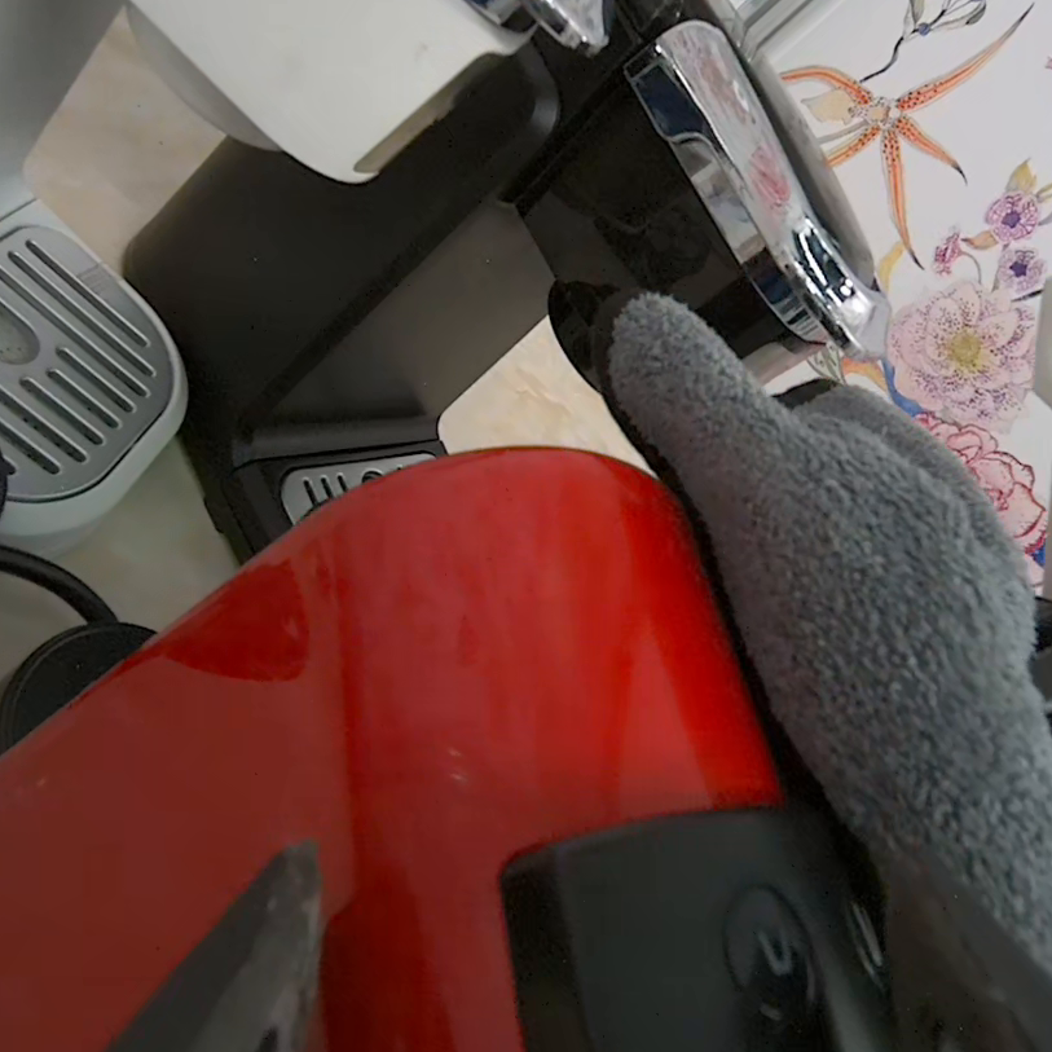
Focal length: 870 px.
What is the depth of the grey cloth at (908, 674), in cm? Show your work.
Physical size ~ 3.5 cm
Opposite edges: (789, 736), (1031, 610)
Apparent size = sqrt((1031 - 789)**2 + (736 - 610)**2) = 273 px
Depth = focal length * physical size / apparent size = 870 * 3.5 / 273 = 11.2 cm
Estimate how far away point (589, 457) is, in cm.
12.3
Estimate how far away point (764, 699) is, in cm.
11.5
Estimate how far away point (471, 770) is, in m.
0.098
